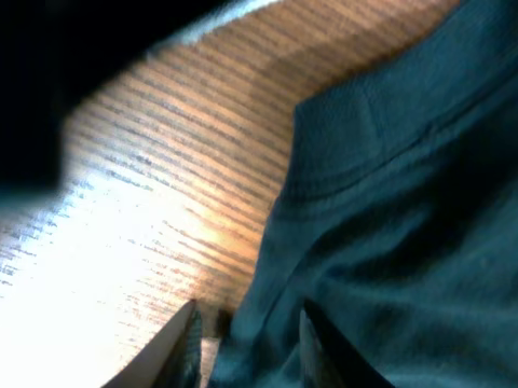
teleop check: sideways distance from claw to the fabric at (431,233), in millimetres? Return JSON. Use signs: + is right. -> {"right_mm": 49}
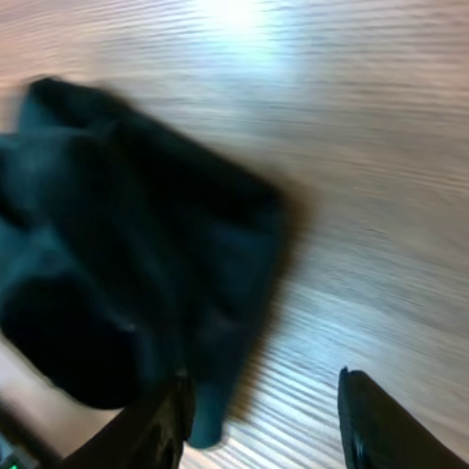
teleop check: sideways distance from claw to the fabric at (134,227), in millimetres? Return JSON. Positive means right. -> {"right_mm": -62}
